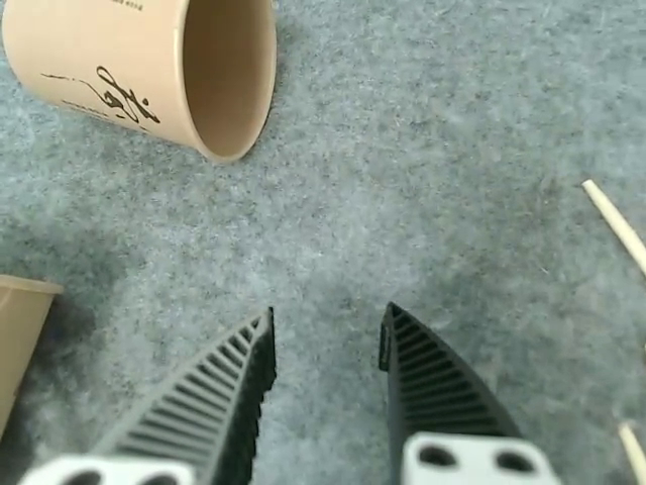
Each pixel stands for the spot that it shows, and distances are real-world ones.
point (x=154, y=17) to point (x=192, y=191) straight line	0.072 m
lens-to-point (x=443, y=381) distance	0.096 m
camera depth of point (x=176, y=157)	0.200 m
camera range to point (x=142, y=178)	0.198 m
